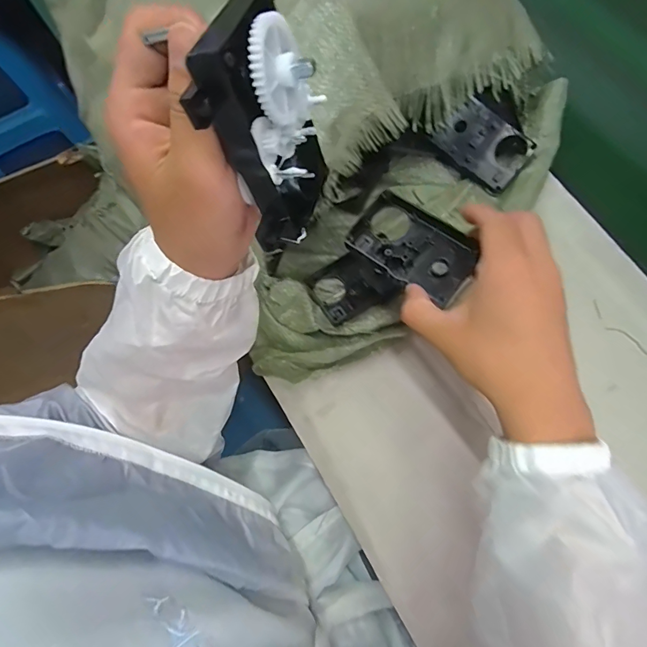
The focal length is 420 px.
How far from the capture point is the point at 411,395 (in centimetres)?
43.1

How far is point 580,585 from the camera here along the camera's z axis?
0.22 m

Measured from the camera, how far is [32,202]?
3.311ft

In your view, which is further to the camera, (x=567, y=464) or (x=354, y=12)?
(x=354, y=12)

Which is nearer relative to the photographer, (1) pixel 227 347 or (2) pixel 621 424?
(1) pixel 227 347

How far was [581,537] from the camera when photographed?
0.23 meters

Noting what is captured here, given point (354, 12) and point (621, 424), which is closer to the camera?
point (354, 12)

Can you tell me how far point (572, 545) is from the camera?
22.7 cm

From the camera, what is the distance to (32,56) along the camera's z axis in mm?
1083

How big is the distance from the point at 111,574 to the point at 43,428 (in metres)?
0.10

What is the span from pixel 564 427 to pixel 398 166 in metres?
0.36

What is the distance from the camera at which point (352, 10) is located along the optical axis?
34.7 cm

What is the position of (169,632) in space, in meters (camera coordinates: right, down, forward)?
(-0.078, 0.156, 0.213)

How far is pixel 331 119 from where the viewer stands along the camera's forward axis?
1.157 ft

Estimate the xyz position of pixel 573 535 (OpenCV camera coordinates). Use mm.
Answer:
(135, 114, 227)

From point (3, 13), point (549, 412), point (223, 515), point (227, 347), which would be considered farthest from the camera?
point (3, 13)

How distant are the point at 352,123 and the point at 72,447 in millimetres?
325

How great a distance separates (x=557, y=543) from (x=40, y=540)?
26.6cm

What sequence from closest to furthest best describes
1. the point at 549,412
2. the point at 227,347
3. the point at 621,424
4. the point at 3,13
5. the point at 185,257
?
the point at 185,257, the point at 549,412, the point at 227,347, the point at 621,424, the point at 3,13

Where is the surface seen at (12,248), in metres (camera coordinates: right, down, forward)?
(-0.795, -0.191, 1.078)

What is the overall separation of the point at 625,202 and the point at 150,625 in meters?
1.39

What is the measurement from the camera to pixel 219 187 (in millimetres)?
198

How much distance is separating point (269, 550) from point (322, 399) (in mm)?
144
